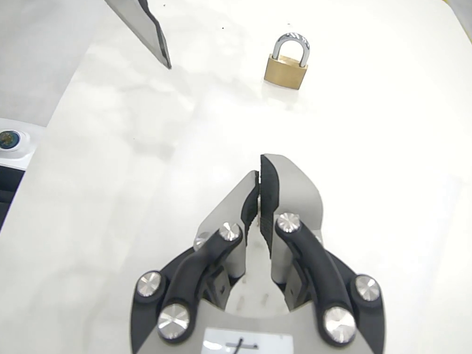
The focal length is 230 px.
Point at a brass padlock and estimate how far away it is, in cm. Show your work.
Location: (284, 71)
Edge pixels: (282, 86), (295, 33)
Size in pixels = sqrt((295 - 282)^2 + (86 - 33)^2) = 55 px
True size: about 5.9 cm
Depth = focal length * true size / size in pixels = 230 * 5.9 / 55 = 24.7 cm
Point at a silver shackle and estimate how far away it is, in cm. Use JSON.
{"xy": [296, 37], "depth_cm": 21.6}
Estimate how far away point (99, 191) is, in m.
0.190
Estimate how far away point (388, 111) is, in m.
0.274
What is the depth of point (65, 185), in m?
0.188
